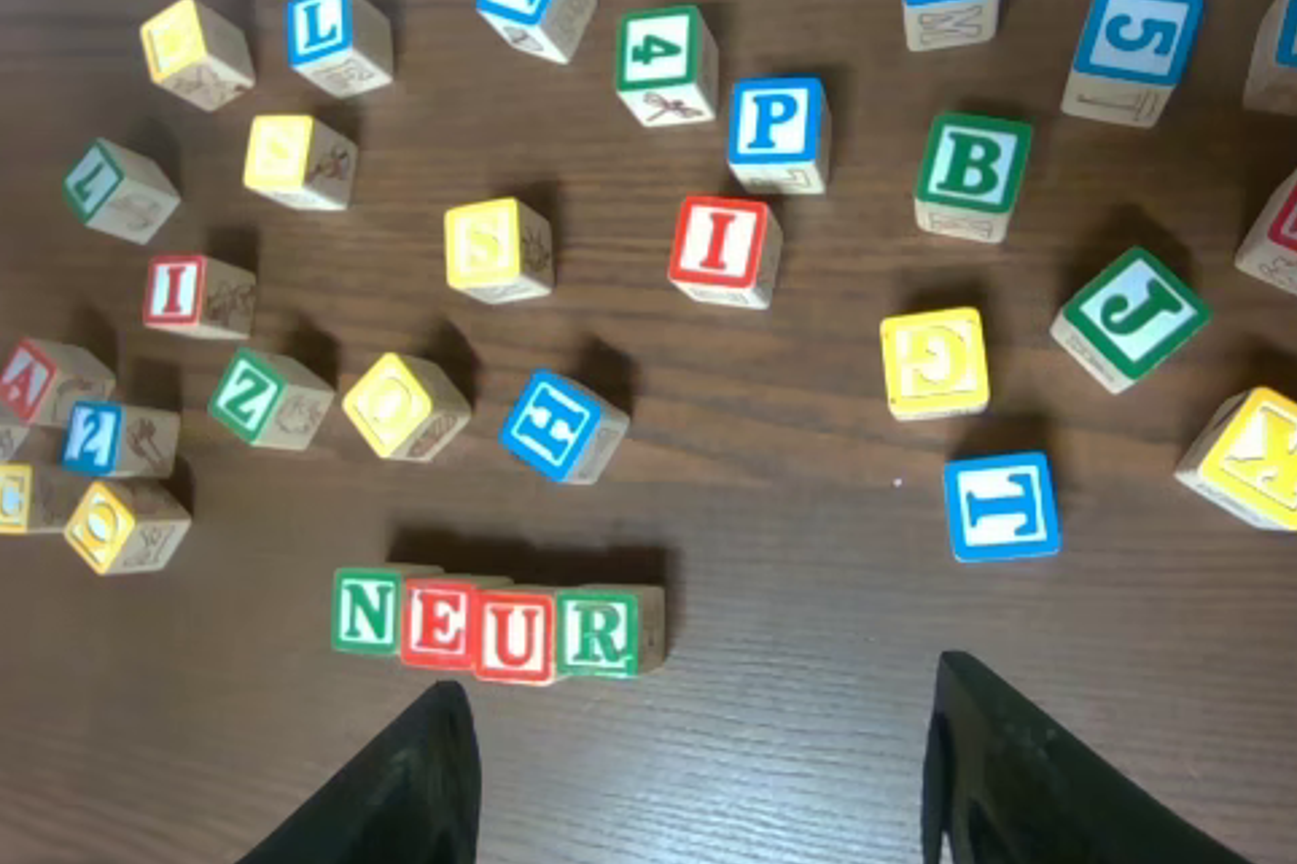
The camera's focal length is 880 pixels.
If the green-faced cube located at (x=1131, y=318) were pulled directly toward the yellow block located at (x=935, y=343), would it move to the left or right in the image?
Left.
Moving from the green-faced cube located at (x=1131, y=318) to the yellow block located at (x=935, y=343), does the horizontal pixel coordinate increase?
No.
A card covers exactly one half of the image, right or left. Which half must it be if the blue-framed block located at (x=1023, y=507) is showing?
Left.
